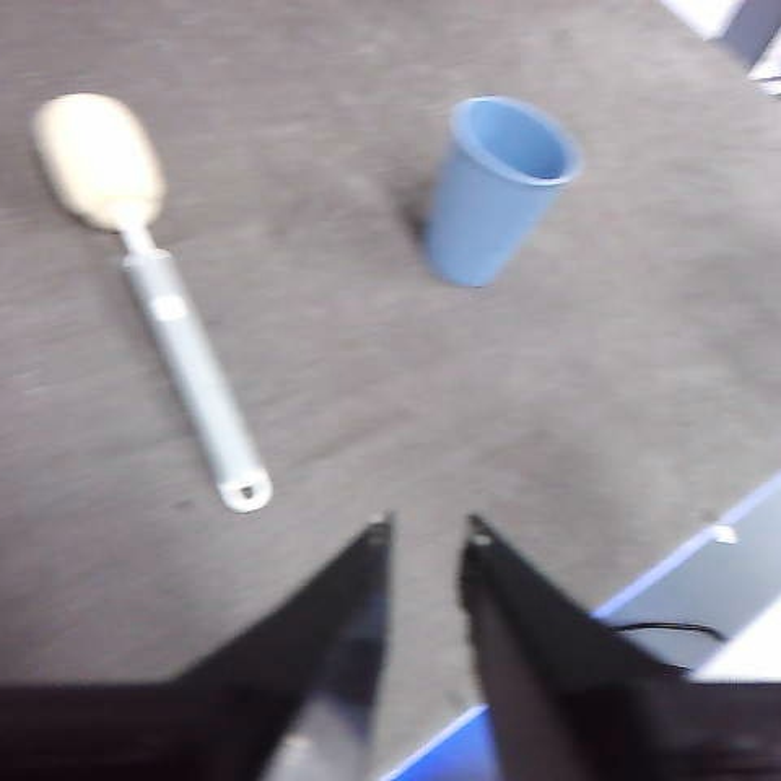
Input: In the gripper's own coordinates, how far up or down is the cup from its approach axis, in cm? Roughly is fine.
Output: Looking through the wrist camera, the vertical separation between the gripper's forward line and the cup is 2 cm up.
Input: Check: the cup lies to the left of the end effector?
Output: Nope.
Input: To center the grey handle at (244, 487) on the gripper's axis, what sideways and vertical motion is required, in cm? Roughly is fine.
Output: The sideways and vertical offset from the gripper's axis to the grey handle at (244, 487) is 9 cm left and 10 cm down.
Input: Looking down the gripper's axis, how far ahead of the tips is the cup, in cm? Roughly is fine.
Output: Only counting the approach direction, the cup is forward of the fingertip plane by 35 cm.
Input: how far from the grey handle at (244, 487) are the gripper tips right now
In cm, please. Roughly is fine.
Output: The grey handle sits 26 cm from the gripper's fingertips.
